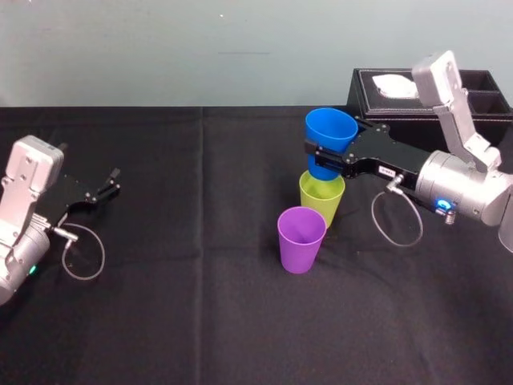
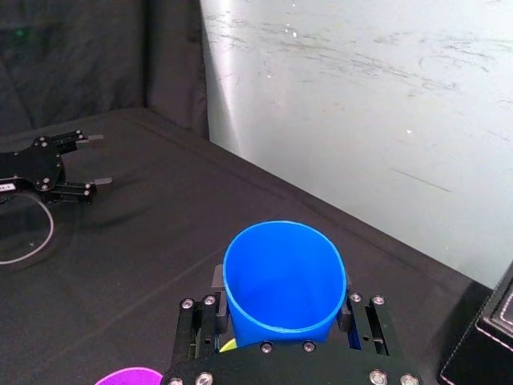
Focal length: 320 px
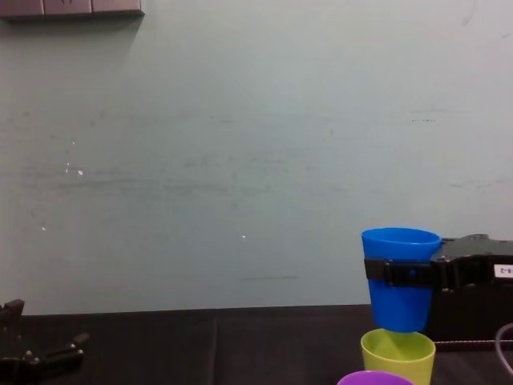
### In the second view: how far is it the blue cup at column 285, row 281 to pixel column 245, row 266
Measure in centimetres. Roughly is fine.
~3 cm

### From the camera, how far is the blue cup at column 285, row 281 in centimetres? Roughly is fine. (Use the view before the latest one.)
~19 cm

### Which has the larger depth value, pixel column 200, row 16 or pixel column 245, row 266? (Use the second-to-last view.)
pixel column 200, row 16

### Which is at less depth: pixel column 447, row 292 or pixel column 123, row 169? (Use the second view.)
pixel column 447, row 292

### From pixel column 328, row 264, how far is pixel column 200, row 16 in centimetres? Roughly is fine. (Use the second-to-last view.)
~92 cm

